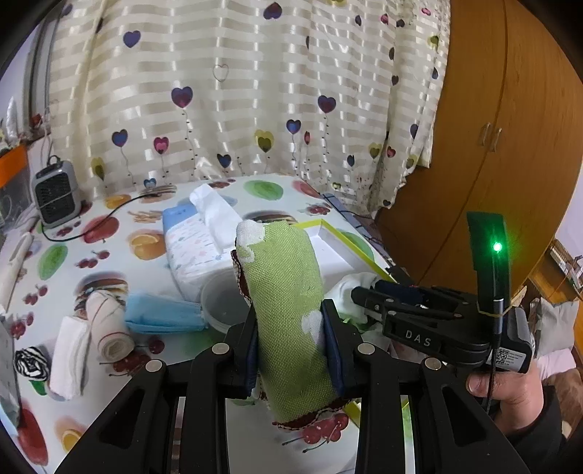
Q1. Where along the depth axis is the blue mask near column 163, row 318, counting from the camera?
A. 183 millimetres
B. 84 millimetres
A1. A. 183 millimetres

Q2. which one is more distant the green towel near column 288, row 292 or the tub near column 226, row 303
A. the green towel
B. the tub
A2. B. the tub

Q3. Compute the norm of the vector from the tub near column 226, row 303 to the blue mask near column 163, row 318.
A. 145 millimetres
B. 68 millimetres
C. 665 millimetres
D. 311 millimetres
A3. B. 68 millimetres

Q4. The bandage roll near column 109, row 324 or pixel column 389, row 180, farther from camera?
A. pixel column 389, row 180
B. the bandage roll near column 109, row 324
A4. A. pixel column 389, row 180

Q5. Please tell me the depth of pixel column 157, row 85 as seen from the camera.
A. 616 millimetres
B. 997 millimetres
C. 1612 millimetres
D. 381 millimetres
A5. D. 381 millimetres

